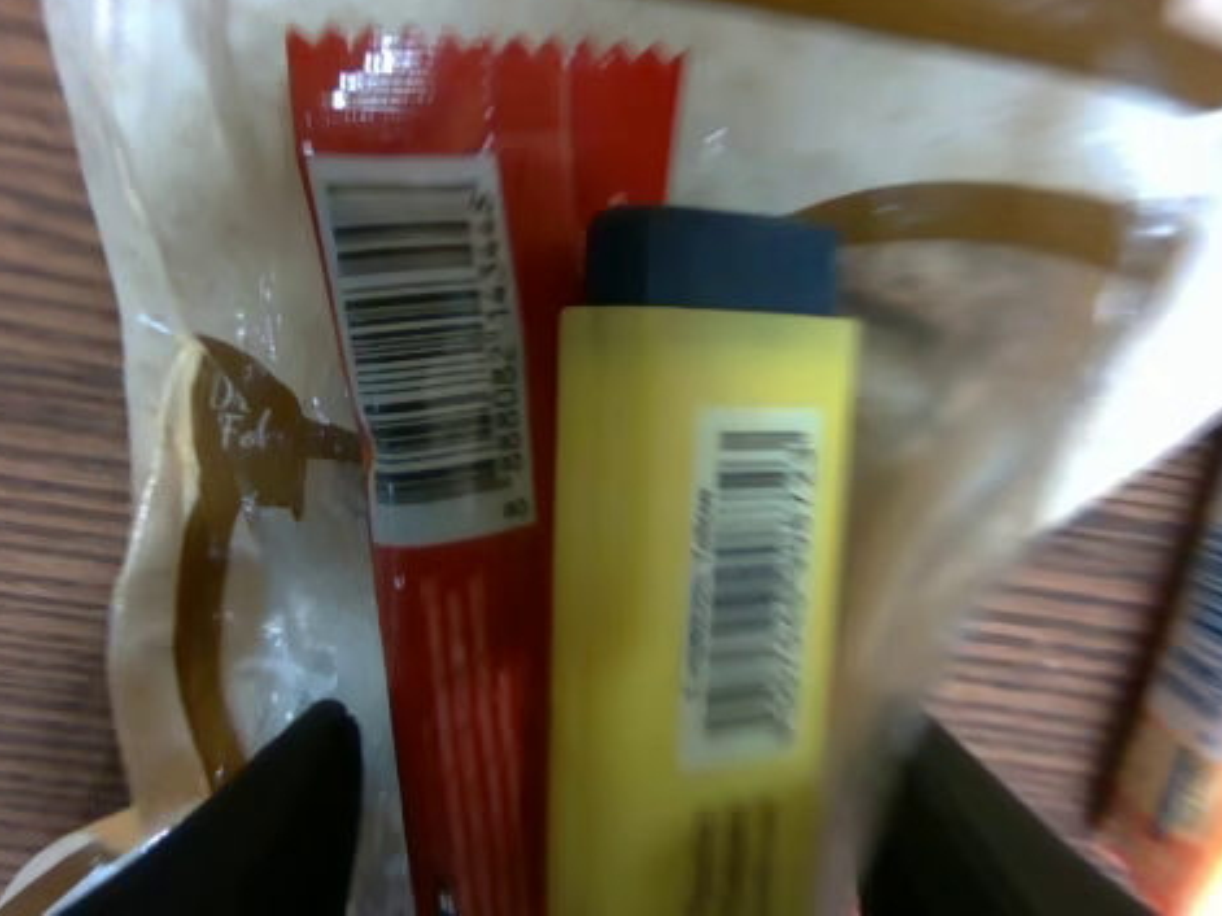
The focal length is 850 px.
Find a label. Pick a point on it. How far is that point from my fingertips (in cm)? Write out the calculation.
Where the fingertips would meet: pixel (581, 750), depth ≈ 9.5 cm
Label: pixel (411, 211), depth ≈ 7.1 cm
Ahead = object depth - fingertip depth = 7.1 - 9.5 = -2.4 cm
Right of the fingertips ≈ -1.4 cm
Down from the fingertips ≈ -5.4 cm
Straight-line distance = √(ahead² + right² + down²) = √((-2.4)² + (-1.4)² + (-5.4)²) = 6.1 cm
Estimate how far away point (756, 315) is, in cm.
6.8
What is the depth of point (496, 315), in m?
0.074
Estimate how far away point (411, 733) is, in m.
0.081
